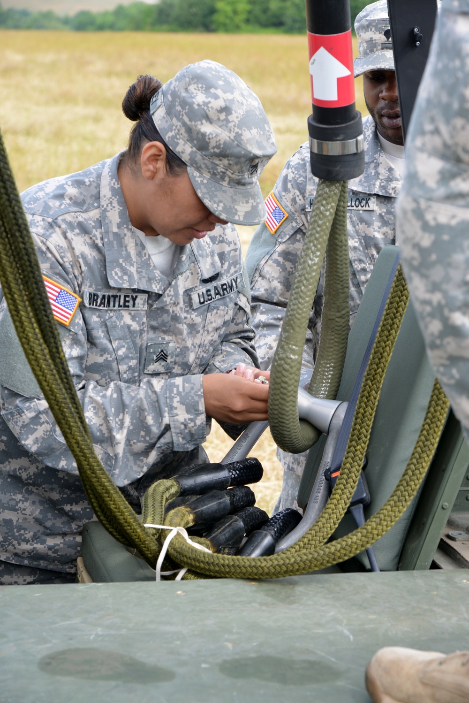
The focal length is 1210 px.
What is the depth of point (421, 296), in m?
1.324
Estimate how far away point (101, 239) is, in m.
2.015
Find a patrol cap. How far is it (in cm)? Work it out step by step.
Position in the image: (217, 137)
Edge pixels: (187, 67), (253, 223)
Span in pixels = √((253 - 187)² + (223 - 67)²) = 169 px
Real span ≈ 26.8 cm
Depth = focal length × real span / span in pixels = 1210 × 26.8 / 169 = 191.9 cm
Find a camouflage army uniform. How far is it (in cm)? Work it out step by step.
Position in the image: (288, 249)
Edge pixels: (279, 505), (364, 119)
Span in pixels = √((364 - 279)² + (505 - 119)²) = 395 px
Real span ≈ 79.8 cm
Depth = focal length × real span / span in pixels = 1210 × 79.8 / 395 = 244.5 cm
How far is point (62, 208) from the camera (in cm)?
199.6
